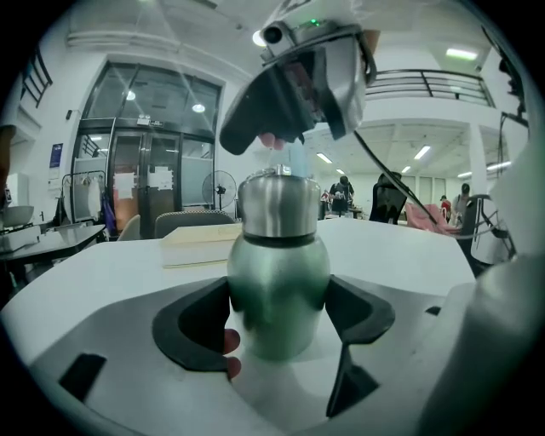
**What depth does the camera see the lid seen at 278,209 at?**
It's about 0.069 m away.

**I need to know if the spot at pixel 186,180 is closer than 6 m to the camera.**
yes

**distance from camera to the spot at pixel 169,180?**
2.457 m from the camera.

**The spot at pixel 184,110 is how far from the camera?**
Its depth is about 2.358 m.

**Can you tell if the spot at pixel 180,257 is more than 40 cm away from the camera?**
no

